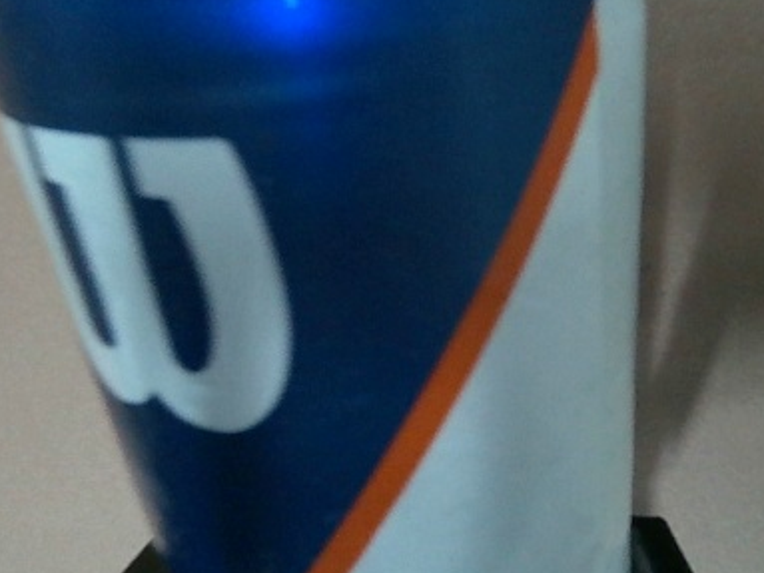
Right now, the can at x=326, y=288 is 0.114 m from the gripper tips.
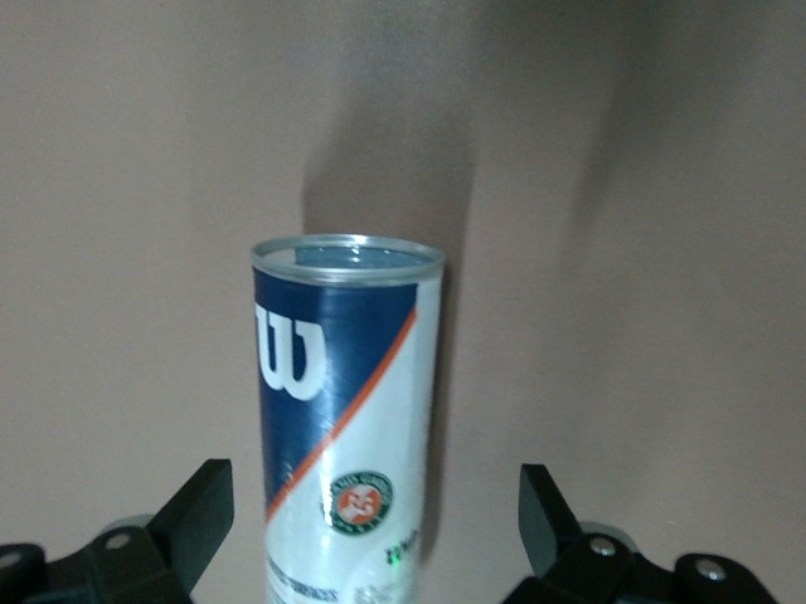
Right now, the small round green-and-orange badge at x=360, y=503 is 0.027 m from the gripper tips.
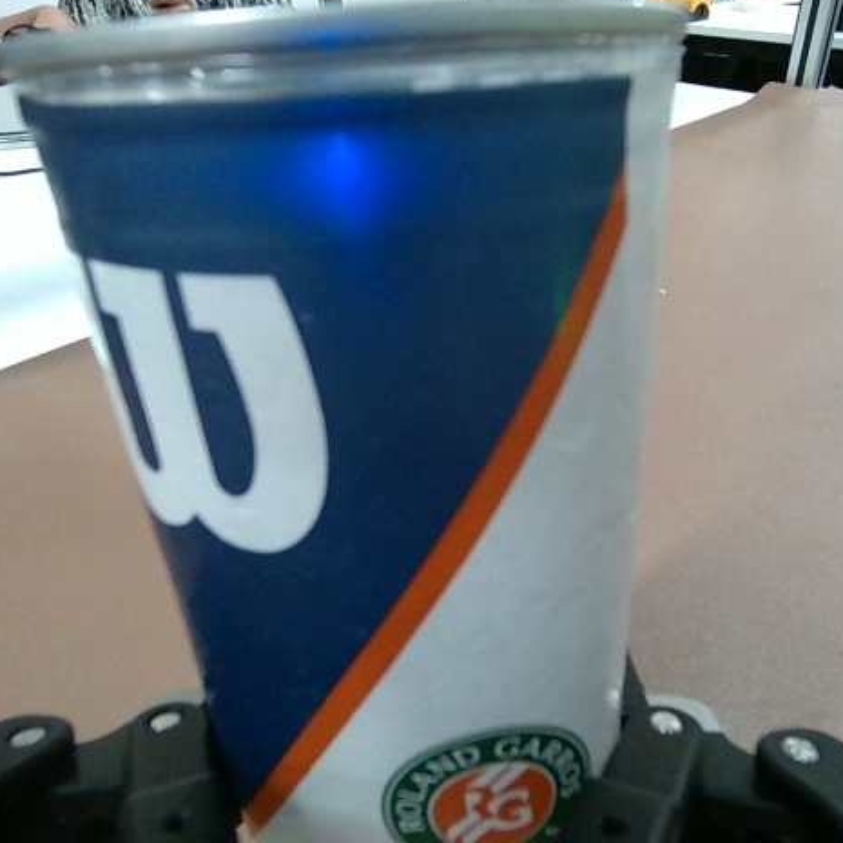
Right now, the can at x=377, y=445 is 0.114 m from the gripper tips.
